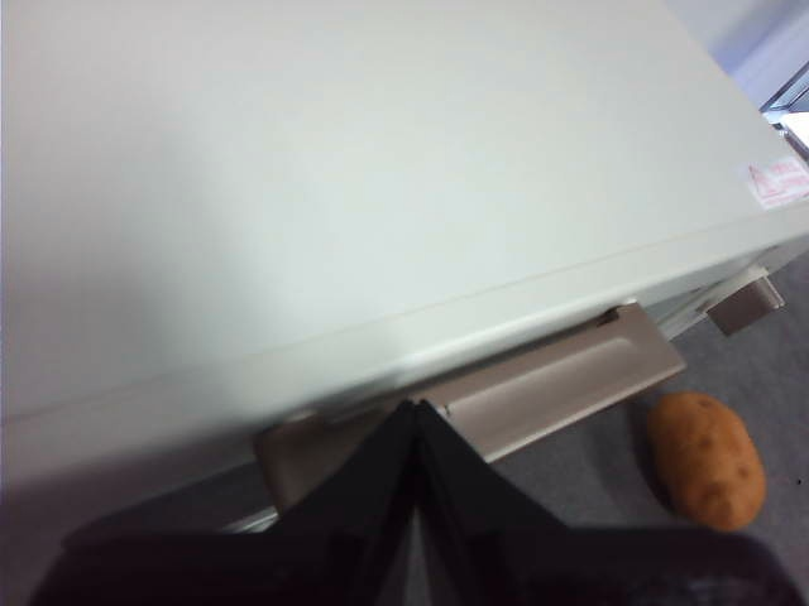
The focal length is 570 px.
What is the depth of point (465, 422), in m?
0.146
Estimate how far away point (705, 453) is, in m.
0.362
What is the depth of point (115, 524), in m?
0.138
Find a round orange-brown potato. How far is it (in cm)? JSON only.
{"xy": [705, 455], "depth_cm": 36.1}
